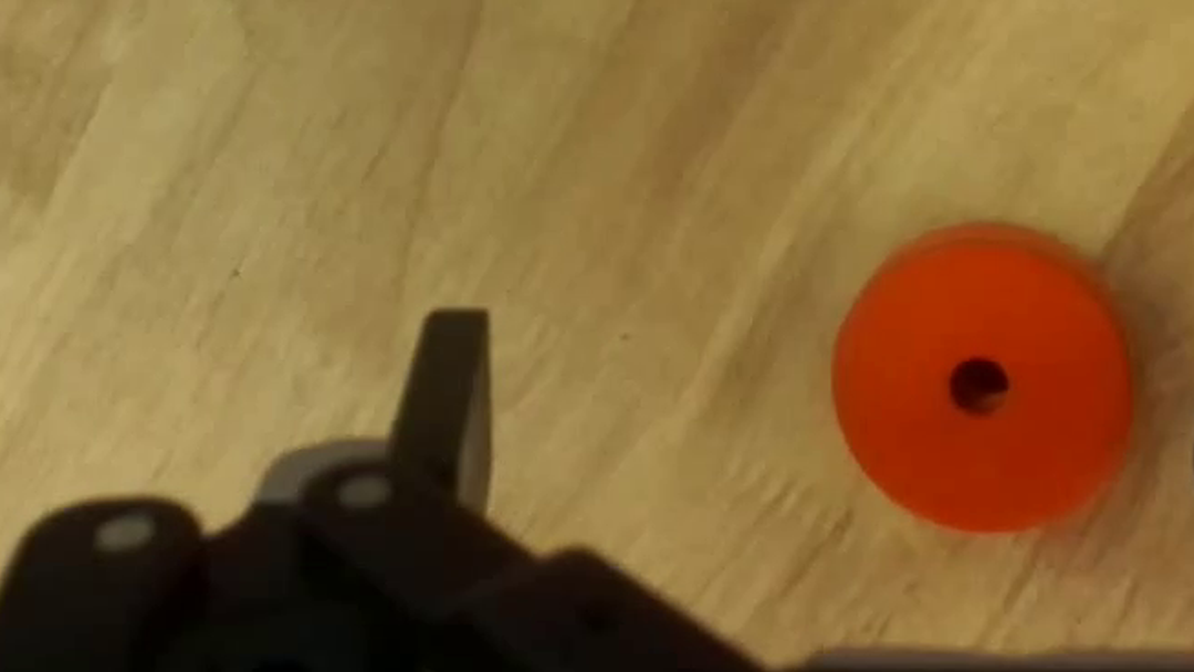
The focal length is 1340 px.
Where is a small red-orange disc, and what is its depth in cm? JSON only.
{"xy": [983, 371], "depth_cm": 17.5}
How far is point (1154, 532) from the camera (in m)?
0.178
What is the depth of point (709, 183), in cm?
19.9
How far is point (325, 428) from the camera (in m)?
0.214
